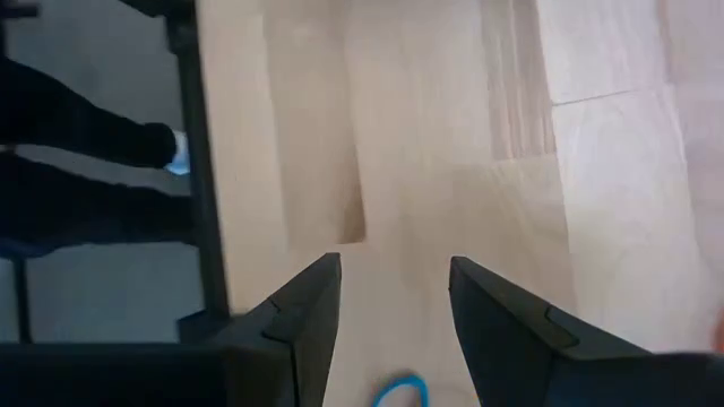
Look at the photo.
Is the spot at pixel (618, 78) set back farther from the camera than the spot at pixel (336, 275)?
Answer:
Yep.
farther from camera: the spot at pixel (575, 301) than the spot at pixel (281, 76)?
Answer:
Nope.
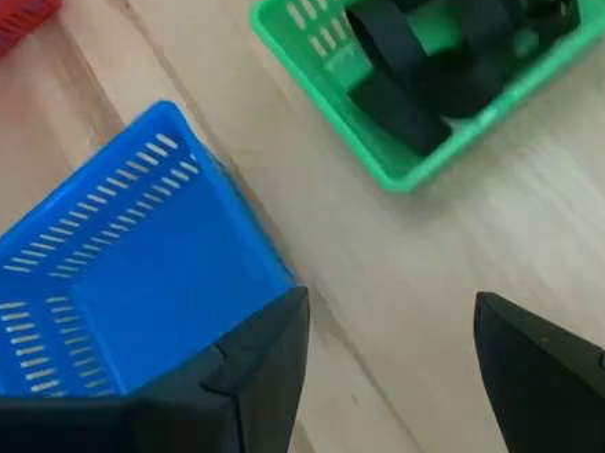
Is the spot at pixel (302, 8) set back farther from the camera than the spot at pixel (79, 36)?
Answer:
Nope.
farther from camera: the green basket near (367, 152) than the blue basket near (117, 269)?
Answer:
Nope.
